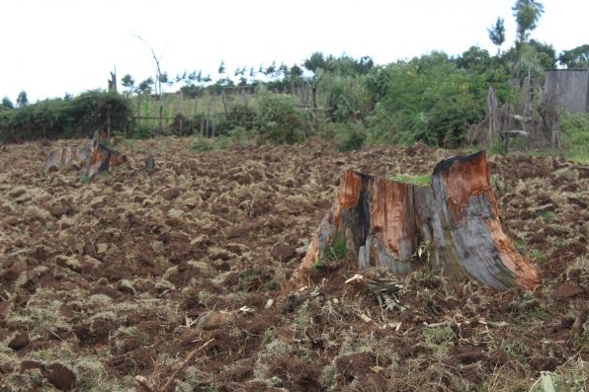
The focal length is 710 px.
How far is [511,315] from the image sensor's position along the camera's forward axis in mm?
3819

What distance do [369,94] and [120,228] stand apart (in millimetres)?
14208

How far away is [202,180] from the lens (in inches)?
364

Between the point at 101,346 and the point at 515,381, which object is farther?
the point at 101,346

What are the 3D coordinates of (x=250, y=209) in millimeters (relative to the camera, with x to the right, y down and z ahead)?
(-465, 146, 7457)

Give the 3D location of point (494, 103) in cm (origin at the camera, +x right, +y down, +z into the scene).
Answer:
(377, -175, 1330)

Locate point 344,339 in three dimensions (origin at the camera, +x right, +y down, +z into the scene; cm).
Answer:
(25, 72, 357)

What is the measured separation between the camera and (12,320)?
4399mm

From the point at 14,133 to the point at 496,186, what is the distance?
1578 cm

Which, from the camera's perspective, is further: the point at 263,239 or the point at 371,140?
the point at 371,140

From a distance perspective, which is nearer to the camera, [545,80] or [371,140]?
[371,140]

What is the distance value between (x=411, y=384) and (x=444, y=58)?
56.3 ft

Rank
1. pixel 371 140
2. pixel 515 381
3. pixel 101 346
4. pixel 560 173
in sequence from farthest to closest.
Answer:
pixel 371 140
pixel 560 173
pixel 101 346
pixel 515 381

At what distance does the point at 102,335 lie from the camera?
428 centimetres

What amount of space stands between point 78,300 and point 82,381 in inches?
55.1

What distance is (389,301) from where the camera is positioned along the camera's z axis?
3905mm

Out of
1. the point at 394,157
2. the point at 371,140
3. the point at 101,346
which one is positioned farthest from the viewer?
the point at 371,140

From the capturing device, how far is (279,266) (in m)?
5.13

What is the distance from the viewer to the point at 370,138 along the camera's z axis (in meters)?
16.5

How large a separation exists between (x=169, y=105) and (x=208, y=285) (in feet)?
59.4

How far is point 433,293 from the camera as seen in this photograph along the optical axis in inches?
157

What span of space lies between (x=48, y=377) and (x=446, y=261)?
7.57 feet

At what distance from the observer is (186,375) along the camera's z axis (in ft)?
11.2
